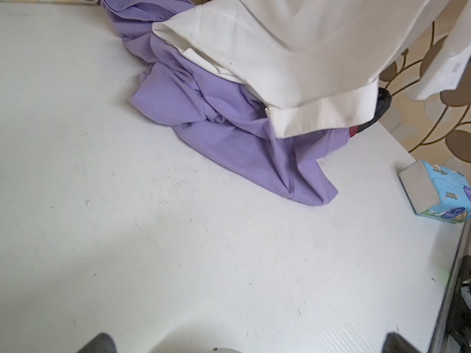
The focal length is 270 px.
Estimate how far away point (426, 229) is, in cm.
51.2
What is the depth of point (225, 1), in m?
0.37
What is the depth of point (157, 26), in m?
0.34
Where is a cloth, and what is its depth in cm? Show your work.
Pixel: (209, 108)
Endpoints: (100, 4), (335, 194)
Apparent size = √((335 − 100)² + (194 − 4)²) = 302 px
Actual size ≈ 44.6 cm
Distance = focal length × actual size ÷ apparent size = 270 × 44.6 ÷ 302 = 39.9 cm
